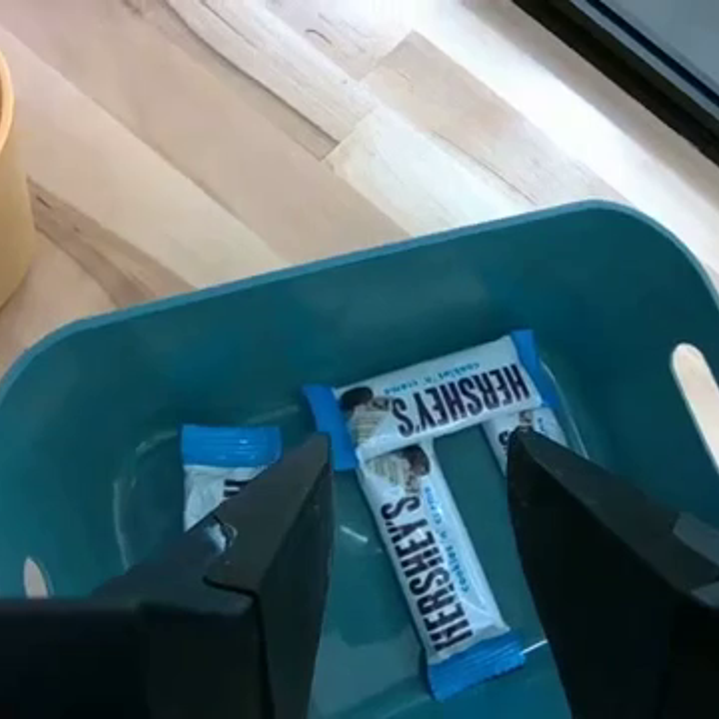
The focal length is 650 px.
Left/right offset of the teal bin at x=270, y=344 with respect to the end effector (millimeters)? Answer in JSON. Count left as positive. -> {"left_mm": 42}
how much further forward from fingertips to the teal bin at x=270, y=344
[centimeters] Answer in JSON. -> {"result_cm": 8.9}
